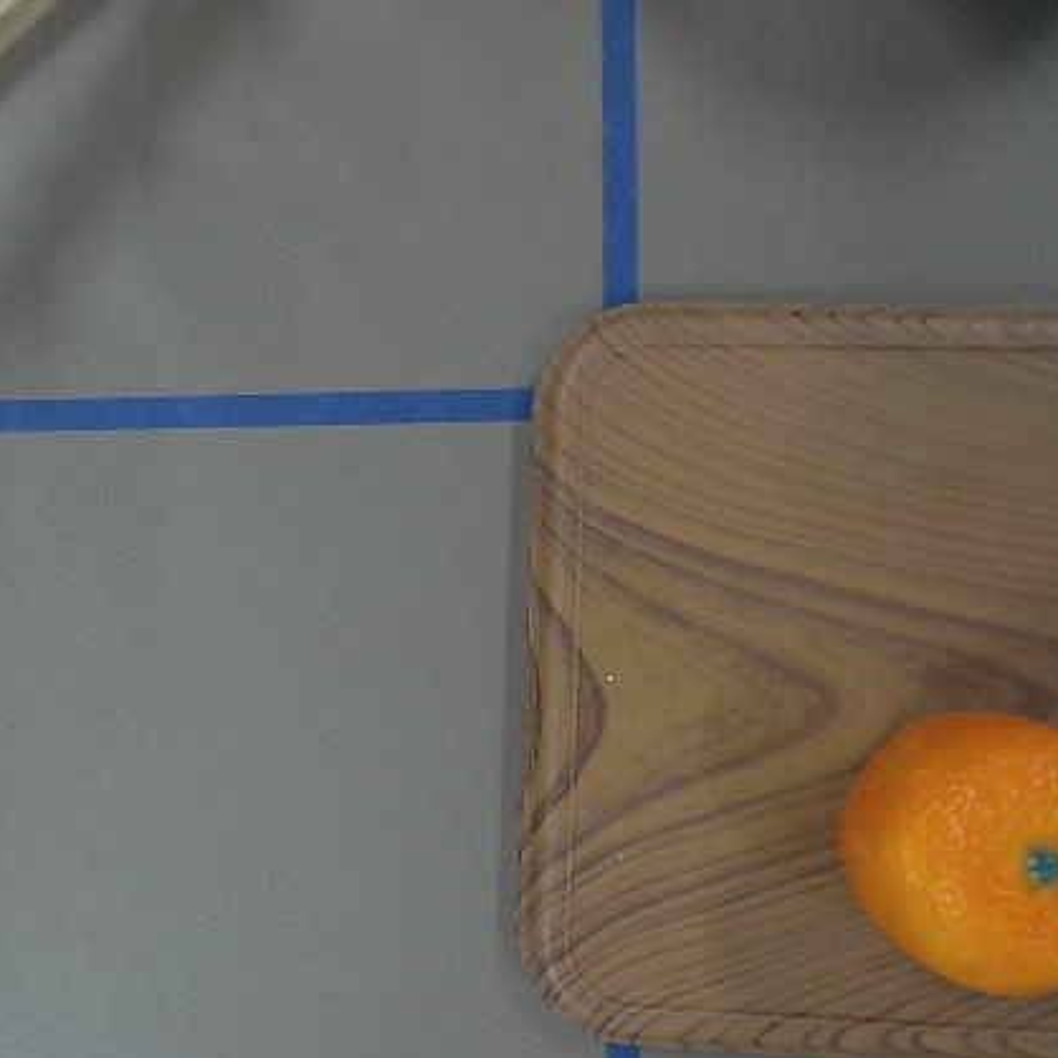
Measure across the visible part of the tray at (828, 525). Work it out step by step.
Physical size: about 21.3 cm
Opposite edges: (843, 1057), (855, 310)
Size in pixels = sqrt((855 - 843)^2 + (1057 - 310)^2) = 747 px
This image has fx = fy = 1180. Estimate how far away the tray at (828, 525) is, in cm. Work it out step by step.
Distance from the camera = focal length * physical size / size in pixels = 1180 * 21.3 / 747 = 33.6 cm
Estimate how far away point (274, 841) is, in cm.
36.1
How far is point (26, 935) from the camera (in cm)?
36.9
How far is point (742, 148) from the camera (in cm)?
34.4
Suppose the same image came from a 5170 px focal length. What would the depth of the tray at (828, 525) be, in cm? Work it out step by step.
Distance from the camera = focal length * physical size / size in pixels = 5170 * 21.3 / 747 = 147.4 cm
